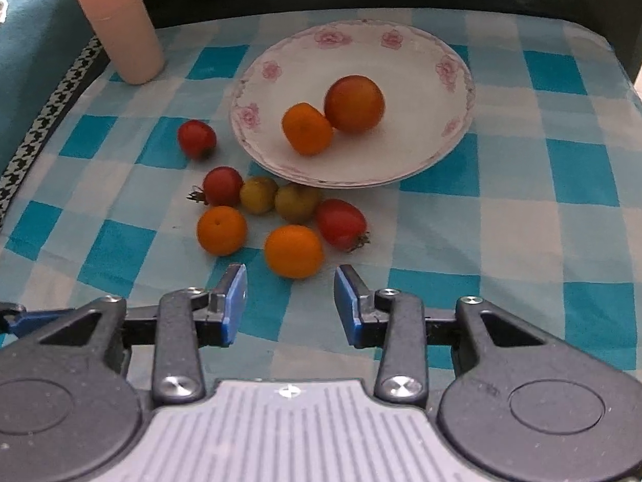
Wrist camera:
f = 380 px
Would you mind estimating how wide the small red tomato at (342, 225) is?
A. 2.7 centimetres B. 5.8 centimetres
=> A
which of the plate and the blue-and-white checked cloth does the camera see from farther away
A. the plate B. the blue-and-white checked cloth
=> A
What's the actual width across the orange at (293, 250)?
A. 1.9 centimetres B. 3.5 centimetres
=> B
